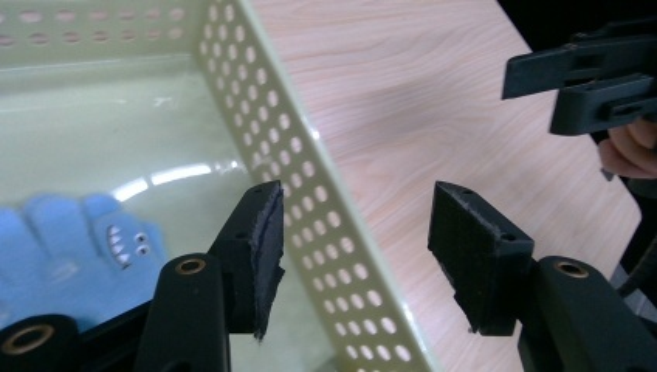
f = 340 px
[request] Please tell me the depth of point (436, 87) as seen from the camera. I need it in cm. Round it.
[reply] About 38 cm.
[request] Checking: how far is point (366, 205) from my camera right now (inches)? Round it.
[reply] Roughly 11 in.
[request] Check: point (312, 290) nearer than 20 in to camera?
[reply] Yes.
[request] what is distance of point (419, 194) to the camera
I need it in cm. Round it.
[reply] Close to 31 cm.
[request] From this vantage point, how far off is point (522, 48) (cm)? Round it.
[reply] The camera is 53 cm from point (522, 48).
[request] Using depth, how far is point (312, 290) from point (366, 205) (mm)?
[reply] Close to 89 mm.
